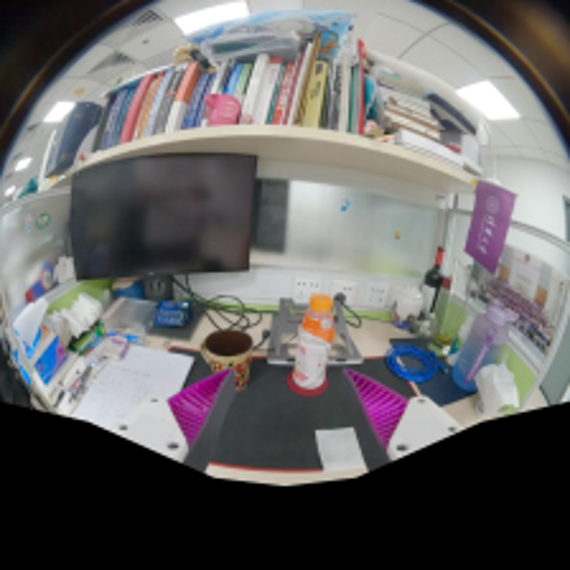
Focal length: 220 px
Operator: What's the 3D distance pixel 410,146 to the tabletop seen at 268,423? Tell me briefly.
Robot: roughly 589 mm
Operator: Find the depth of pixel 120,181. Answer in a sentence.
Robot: Pixel 120,181 sits about 395 mm away.
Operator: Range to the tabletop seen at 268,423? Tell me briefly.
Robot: 331 mm or so.
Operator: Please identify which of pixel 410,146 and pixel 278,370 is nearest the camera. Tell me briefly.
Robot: Should be pixel 410,146.
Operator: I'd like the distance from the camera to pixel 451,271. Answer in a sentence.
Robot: I'd estimate 605 mm.
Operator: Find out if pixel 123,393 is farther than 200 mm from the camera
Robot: yes
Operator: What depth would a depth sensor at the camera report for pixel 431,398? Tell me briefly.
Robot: Roughly 363 mm from the viewpoint.
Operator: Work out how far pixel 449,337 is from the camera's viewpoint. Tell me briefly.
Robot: 504 mm or so.
